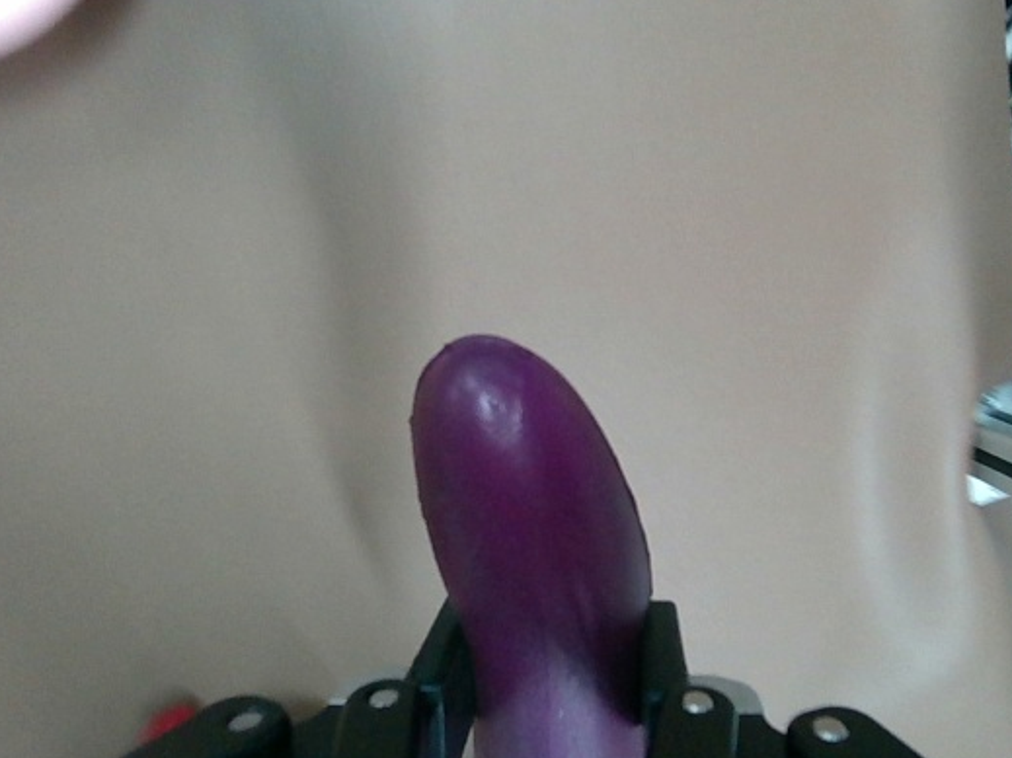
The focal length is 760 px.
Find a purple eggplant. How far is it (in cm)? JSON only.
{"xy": [525, 495], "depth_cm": 12.1}
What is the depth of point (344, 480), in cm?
39.2
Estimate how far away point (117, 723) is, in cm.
39.4
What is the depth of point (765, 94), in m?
0.395
